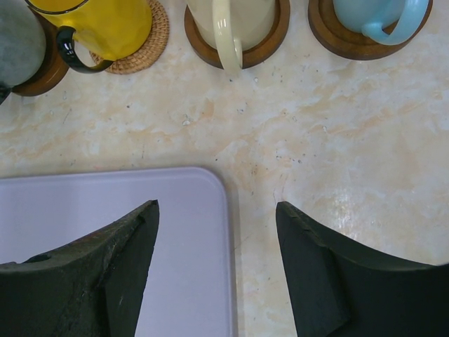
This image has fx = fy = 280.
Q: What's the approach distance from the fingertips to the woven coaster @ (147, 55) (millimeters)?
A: approximately 207 mm
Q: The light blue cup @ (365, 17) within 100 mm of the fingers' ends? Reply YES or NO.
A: NO
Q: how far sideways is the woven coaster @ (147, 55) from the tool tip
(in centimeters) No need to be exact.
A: left: 8 cm
